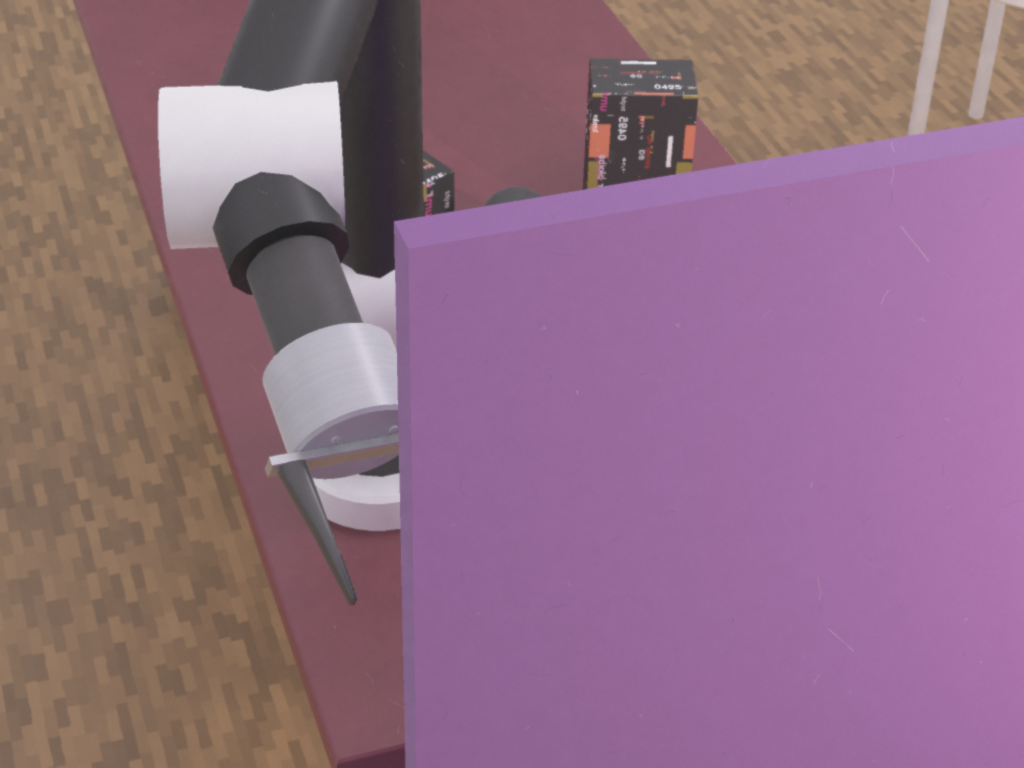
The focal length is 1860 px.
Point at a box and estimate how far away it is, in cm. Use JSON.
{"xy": [639, 120], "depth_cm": 165.5}
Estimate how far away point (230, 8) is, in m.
2.077
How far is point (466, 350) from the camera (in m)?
0.756
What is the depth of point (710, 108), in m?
3.573
